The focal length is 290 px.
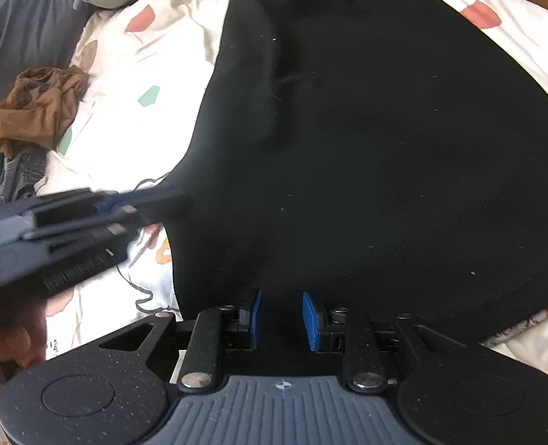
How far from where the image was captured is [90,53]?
1.556ft

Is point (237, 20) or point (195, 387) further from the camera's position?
point (237, 20)

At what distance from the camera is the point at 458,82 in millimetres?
209

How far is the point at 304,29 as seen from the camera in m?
0.288

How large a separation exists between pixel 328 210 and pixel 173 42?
411 millimetres

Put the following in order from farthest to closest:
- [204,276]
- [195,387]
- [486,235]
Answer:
[204,276], [486,235], [195,387]

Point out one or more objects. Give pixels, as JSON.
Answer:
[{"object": "crumpled brown garment", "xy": [37, 109]}]

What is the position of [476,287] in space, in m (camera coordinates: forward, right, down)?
(0.158, 0.134, 0.043)

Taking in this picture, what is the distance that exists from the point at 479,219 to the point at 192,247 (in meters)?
0.218

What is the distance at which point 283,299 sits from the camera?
19.0 cm

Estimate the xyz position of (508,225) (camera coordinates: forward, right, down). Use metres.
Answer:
(0.160, 0.166, 0.001)

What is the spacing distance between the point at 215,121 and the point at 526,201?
282mm

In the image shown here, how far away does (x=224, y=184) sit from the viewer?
24.4 centimetres

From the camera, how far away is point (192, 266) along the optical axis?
0.738 feet

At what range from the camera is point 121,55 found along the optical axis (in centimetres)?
43.9

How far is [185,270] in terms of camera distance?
0.225m

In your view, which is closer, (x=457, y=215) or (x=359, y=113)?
(x=457, y=215)

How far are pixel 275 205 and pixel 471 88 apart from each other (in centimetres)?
21.0
